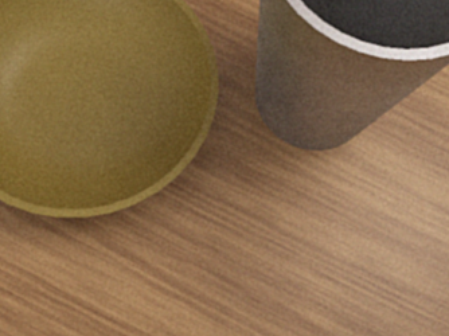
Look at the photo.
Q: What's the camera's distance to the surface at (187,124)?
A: The depth is 26.4 centimeters.
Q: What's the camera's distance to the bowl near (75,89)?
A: The depth is 27.6 centimeters.
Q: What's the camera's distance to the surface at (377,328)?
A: The depth is 26.1 centimeters.
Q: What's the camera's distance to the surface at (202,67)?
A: The depth is 26.5 centimeters.
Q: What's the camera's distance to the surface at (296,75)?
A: The depth is 20.7 centimeters.
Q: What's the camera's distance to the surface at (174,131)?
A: The depth is 26.7 centimeters.
